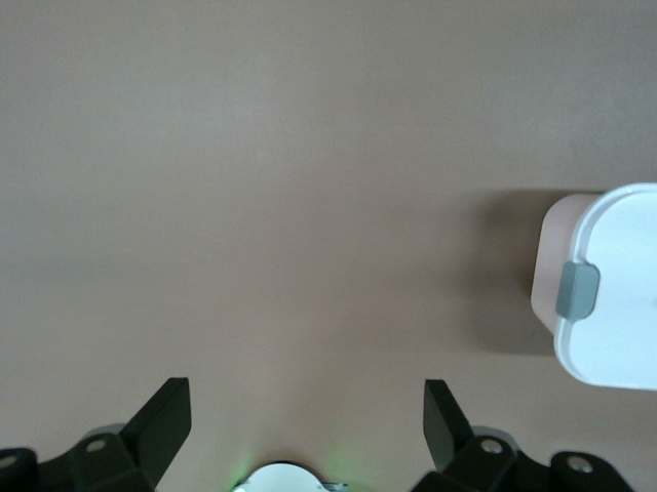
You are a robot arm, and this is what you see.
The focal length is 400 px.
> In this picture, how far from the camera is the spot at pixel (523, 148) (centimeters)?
55.5
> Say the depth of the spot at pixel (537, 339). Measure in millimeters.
622
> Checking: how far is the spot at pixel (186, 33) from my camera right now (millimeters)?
543
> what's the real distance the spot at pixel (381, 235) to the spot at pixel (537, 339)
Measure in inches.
11.8
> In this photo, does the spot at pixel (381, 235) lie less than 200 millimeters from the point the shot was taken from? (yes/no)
no
